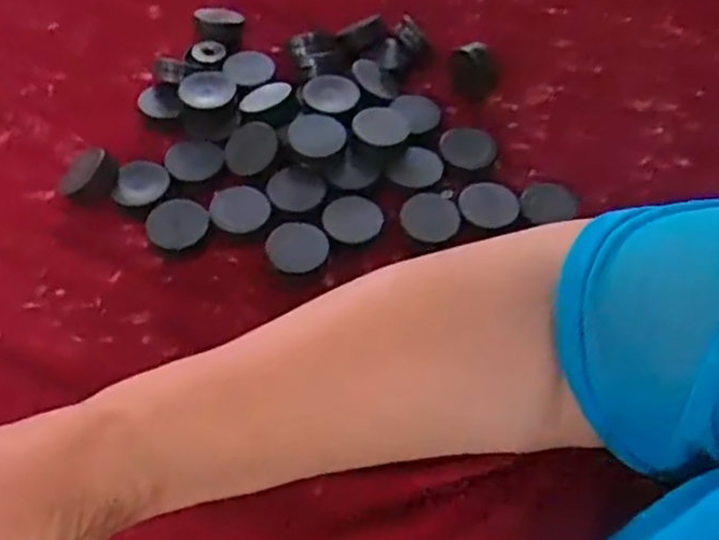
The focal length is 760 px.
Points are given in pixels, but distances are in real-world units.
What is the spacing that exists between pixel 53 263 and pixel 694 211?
306mm

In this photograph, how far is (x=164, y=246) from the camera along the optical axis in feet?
1.30

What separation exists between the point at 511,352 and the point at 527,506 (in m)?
0.07

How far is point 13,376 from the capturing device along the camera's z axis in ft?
1.18

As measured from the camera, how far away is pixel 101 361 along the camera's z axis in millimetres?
367

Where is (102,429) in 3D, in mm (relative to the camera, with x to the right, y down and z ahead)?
(-83, 52, 242)

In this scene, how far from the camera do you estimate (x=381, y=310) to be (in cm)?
31.1

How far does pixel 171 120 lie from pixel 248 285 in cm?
12.4

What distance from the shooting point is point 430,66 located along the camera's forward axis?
47.4cm

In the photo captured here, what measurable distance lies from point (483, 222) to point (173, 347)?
0.18 meters

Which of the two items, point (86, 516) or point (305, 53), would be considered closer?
point (86, 516)

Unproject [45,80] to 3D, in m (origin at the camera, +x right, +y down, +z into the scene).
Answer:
(-0.194, -0.118, 0.467)

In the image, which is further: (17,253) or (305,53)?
(305,53)

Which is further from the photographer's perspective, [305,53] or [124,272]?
[305,53]

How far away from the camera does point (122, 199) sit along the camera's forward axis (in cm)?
41.4

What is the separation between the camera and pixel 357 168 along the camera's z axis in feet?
1.39

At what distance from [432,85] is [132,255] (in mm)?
214

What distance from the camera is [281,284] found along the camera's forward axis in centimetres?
39.0

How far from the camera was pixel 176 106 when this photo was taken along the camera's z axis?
441 millimetres

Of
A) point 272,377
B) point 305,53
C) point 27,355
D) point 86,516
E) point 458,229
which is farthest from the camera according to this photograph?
point 305,53

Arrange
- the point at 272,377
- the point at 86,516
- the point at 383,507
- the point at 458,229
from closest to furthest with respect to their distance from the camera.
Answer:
1. the point at 86,516
2. the point at 272,377
3. the point at 383,507
4. the point at 458,229

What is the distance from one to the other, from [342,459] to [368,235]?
0.14 m

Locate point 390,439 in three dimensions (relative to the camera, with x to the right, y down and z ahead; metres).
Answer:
(0.013, 0.069, 0.309)
